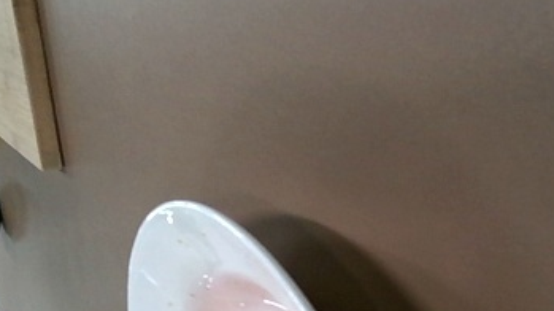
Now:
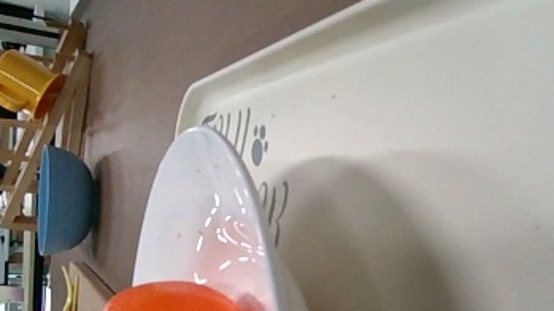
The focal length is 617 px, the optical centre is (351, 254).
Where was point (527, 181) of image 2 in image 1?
out of view
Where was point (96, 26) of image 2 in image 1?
out of view
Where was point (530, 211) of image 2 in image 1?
out of view
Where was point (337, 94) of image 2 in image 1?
out of view
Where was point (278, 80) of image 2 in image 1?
out of view
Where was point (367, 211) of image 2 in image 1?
out of view
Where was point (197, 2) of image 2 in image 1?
out of view
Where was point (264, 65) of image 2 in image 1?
out of view
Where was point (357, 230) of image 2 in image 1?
out of view
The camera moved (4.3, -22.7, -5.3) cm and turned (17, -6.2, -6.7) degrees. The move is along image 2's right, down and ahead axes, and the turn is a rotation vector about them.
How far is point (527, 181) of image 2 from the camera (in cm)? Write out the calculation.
Same point in image 1: out of view, so can't triangulate
Depth ≈ 14.1 cm
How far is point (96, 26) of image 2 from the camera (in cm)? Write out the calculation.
Same point in image 1: out of view, so can't triangulate
Depth ≈ 76.8 cm
